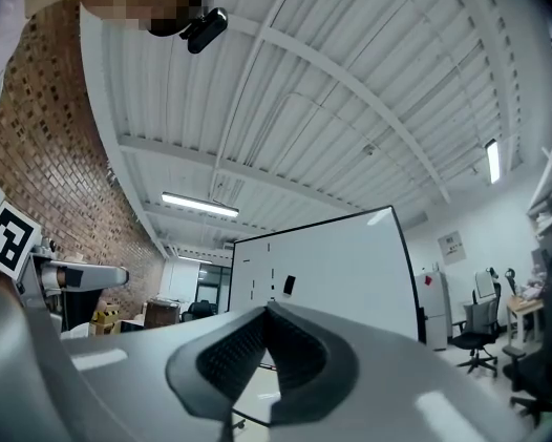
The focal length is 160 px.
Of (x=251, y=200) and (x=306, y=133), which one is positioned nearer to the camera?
(x=306, y=133)

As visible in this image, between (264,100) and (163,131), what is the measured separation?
129.7cm

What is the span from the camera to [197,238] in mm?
4175

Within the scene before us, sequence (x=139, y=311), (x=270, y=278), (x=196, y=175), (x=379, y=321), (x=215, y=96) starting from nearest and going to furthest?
(x=379, y=321) → (x=270, y=278) → (x=215, y=96) → (x=196, y=175) → (x=139, y=311)

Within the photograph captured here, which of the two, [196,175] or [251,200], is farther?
[251,200]

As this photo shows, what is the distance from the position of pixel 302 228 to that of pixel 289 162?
1337mm

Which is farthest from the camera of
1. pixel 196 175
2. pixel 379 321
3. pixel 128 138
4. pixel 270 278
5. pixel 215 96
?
pixel 196 175

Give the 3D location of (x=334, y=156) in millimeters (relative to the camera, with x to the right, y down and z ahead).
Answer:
(791, -863, 2014)

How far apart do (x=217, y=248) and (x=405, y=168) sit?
14.739 feet

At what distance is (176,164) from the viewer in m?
2.011

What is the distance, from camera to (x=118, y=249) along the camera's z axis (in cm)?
182.4

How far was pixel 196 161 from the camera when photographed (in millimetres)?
1780

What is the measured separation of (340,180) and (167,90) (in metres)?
2.553

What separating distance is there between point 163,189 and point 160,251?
2414 mm

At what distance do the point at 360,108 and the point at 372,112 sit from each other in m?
0.155

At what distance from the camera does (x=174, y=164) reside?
201.0 centimetres

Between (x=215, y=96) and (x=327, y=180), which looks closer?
(x=215, y=96)

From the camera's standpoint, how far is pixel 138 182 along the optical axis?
2252 mm

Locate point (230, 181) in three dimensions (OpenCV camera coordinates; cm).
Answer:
(-72.2, -64.0, 242.0)

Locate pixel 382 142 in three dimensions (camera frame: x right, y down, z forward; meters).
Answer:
(1.385, -1.016, 1.744)

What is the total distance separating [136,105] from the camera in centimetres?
117.6

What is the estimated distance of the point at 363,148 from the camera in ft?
6.096

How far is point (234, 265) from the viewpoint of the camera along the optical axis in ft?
4.050
